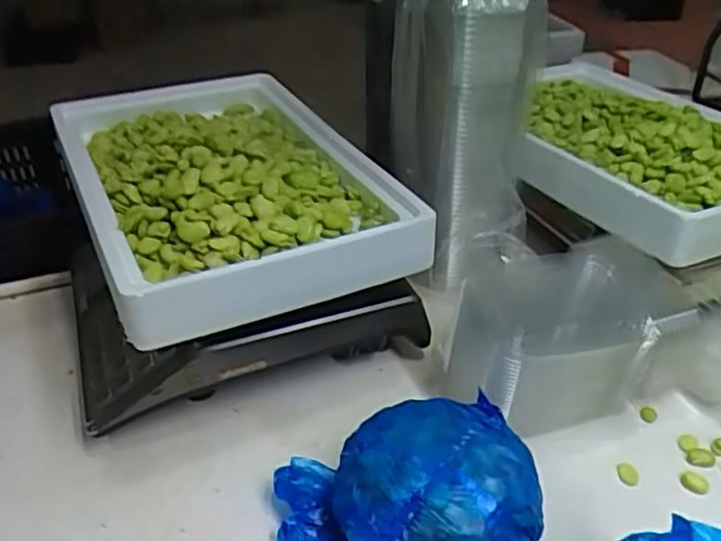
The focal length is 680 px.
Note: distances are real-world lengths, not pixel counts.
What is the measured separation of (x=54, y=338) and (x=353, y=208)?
0.386 meters

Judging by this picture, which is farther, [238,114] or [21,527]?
[238,114]

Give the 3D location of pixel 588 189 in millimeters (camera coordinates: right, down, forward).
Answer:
(254, -90, 765)

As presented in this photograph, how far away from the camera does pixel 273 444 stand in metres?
0.659

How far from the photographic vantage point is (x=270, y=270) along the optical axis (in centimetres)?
56.9

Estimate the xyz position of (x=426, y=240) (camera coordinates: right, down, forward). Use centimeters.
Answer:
(6.2, -2.8, 64.0)

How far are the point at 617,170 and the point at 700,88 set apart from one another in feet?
7.110

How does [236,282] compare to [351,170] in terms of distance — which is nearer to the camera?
[236,282]

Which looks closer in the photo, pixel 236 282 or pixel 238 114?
pixel 236 282

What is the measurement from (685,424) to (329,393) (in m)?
0.357

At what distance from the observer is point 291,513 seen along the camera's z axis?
0.569 metres

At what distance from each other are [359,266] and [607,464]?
293 mm

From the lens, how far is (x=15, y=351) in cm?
78.0

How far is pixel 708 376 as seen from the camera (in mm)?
698

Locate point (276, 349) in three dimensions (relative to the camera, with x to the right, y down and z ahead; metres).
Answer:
(-0.081, 0.076, 0.663)

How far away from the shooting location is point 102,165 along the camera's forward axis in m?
0.786

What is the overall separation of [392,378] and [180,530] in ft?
0.869

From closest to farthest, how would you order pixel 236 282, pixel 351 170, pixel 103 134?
1. pixel 236 282
2. pixel 351 170
3. pixel 103 134

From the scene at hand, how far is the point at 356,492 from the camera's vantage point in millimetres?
525

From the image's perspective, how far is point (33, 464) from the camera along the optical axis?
0.644 metres

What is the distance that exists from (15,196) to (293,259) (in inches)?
29.26

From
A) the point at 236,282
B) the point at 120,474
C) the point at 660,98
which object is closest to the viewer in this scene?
the point at 236,282

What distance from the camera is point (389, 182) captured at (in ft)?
2.292
